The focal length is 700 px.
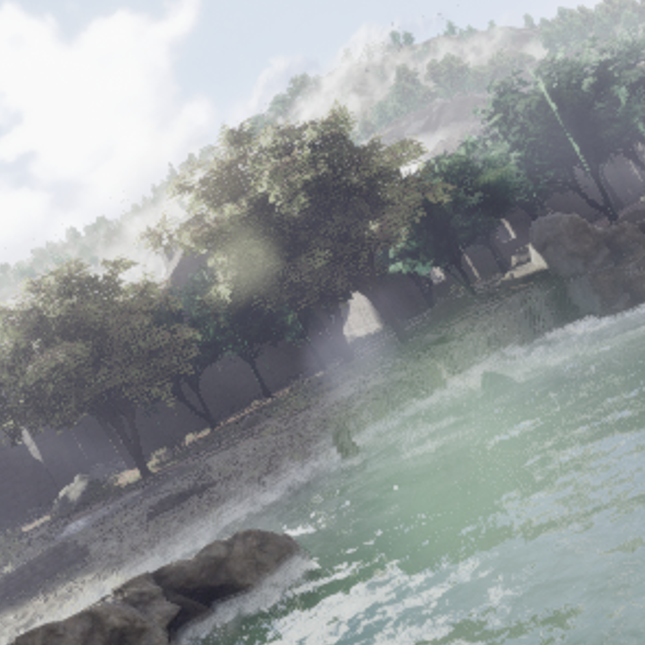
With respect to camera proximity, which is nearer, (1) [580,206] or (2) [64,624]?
(2) [64,624]

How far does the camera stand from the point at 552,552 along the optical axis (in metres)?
11.1

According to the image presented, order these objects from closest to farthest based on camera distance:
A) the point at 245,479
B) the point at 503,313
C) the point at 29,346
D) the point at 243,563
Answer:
the point at 243,563 < the point at 245,479 < the point at 29,346 < the point at 503,313

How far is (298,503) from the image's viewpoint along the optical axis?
720 inches

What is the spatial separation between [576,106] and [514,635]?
40.3 meters

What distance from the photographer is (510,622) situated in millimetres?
9630

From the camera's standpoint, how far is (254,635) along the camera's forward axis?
11319 millimetres

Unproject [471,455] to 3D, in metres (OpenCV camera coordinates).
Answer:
(3.55, 3.21, 17.23)

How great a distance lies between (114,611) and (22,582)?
388 inches

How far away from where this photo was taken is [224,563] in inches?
441

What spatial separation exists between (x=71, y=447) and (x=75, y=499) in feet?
55.5

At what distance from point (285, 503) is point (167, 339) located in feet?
24.7

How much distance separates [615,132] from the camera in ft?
141

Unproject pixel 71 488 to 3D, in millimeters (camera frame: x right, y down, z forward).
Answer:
(-9911, 6497, 27173)

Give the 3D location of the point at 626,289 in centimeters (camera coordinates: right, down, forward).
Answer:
(1249, -138, 2955)

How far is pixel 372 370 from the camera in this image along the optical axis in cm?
2871

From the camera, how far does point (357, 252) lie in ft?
98.1

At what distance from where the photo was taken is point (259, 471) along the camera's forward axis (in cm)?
2131

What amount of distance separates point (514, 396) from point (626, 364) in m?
3.09

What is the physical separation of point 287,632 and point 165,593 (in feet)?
7.37

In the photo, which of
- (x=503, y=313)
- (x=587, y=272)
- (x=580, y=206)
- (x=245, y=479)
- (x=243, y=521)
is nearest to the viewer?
(x=243, y=521)

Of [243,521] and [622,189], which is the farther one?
[622,189]

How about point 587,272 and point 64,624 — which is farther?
point 587,272
